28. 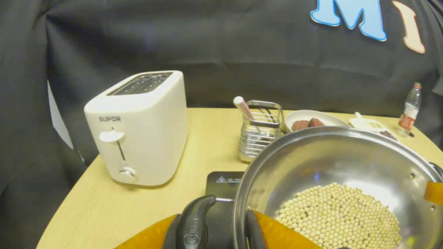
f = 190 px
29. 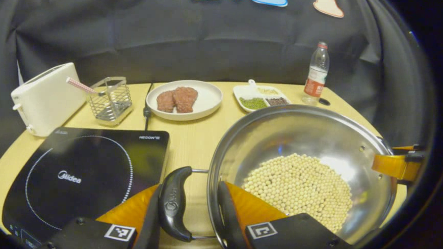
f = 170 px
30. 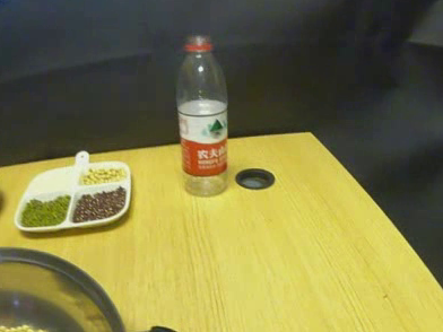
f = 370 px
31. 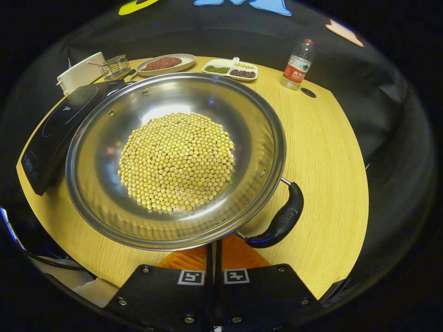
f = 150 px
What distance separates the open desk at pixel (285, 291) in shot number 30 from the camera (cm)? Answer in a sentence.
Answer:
Its depth is about 33.0 cm.
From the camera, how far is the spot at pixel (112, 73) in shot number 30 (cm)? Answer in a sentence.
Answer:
Its depth is about 56.5 cm.
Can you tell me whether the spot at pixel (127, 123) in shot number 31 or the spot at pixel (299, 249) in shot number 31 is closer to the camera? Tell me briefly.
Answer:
the spot at pixel (299, 249) in shot number 31
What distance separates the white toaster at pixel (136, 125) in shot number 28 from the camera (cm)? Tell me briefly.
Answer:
About 24.3 cm from the camera.
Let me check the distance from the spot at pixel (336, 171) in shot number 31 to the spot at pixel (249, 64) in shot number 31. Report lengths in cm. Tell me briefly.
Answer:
~46.2 cm
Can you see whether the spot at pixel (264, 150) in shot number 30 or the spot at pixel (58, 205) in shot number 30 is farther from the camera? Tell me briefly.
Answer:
The spot at pixel (264, 150) in shot number 30.
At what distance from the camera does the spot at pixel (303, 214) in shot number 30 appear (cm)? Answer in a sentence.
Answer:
Its depth is about 44.7 cm.
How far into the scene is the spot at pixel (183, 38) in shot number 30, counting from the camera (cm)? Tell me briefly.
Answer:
Somewhere near 55.4 cm.
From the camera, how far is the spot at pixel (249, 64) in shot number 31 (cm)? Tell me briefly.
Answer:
Maybe 39.7 cm.
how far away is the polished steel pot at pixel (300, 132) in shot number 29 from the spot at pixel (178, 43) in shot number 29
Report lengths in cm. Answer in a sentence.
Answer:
It comes to 51.0 cm.
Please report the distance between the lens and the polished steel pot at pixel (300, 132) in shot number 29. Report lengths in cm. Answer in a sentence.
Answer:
I'd estimate 25.1 cm.
